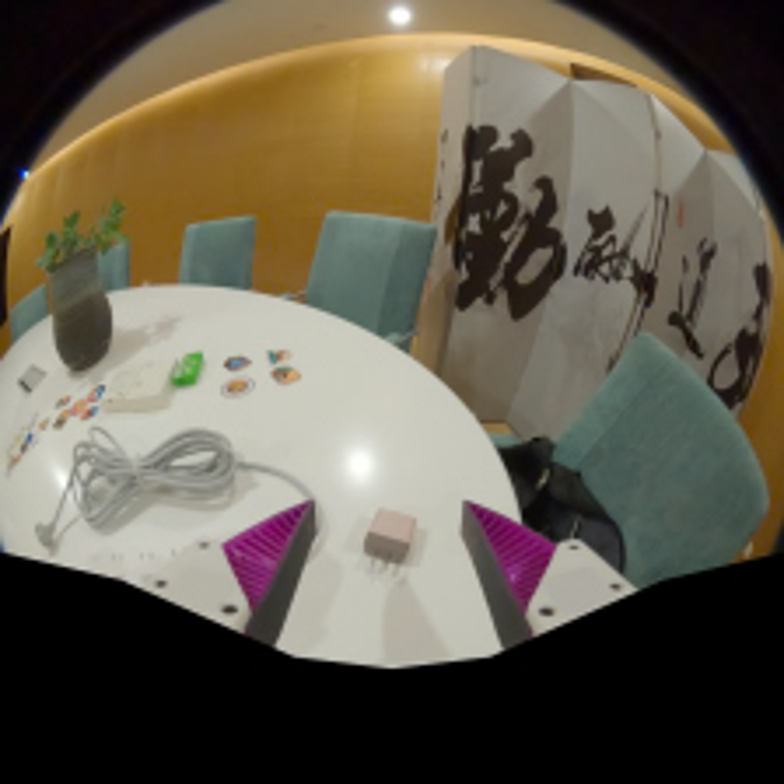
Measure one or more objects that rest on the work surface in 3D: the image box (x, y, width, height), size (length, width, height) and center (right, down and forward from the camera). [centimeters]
- beige power adapter: [364, 508, 52, 56]; [4.0, 3.8, 3.4]; [-0.1, 13.7, 26.8] cm

